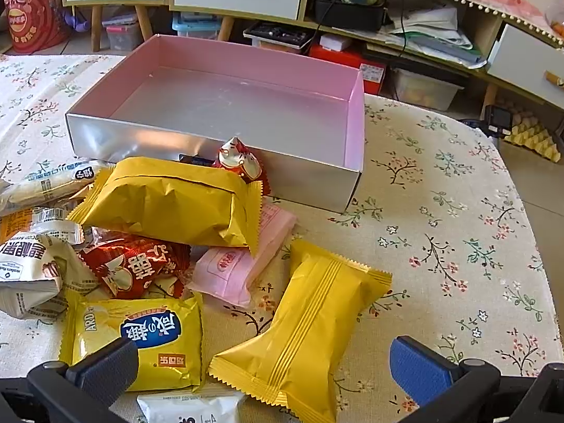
Does the snacks stretch wider than 20 mm?
A. No
B. Yes
B. Yes
